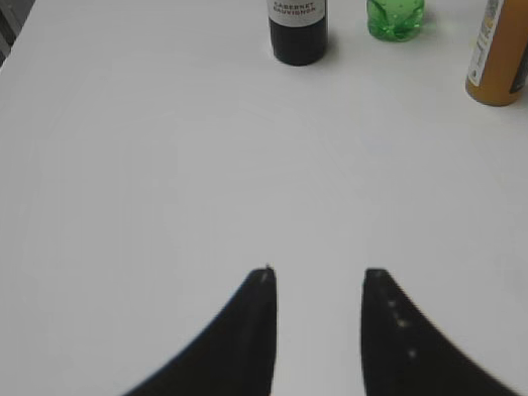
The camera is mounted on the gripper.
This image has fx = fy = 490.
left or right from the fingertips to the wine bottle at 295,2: left
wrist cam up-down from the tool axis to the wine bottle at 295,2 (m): up: 0.06
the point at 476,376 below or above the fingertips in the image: below
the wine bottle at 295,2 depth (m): 0.49
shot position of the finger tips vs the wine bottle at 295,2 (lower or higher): lower
